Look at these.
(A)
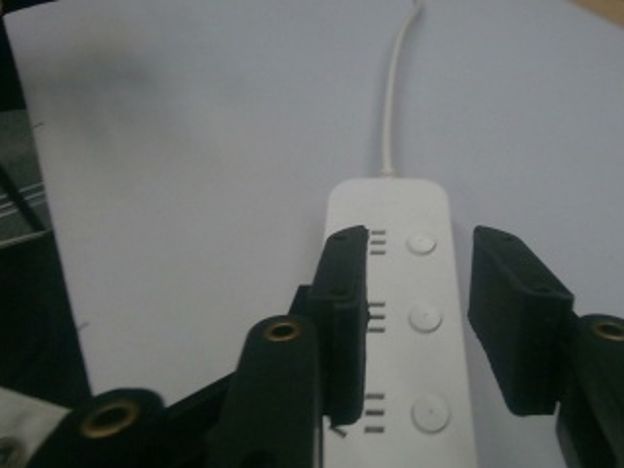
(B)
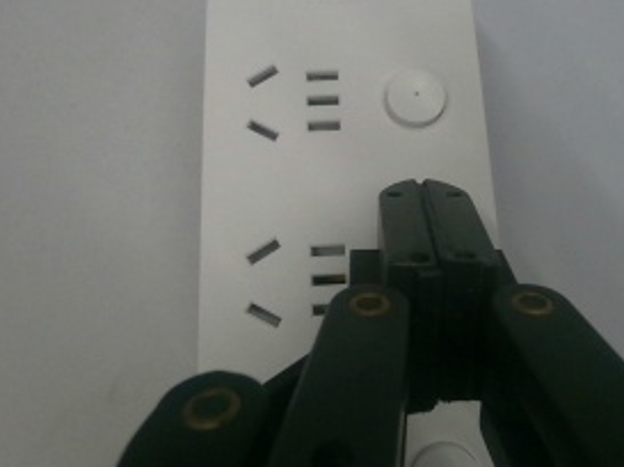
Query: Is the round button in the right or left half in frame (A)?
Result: right
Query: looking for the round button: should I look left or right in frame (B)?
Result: right
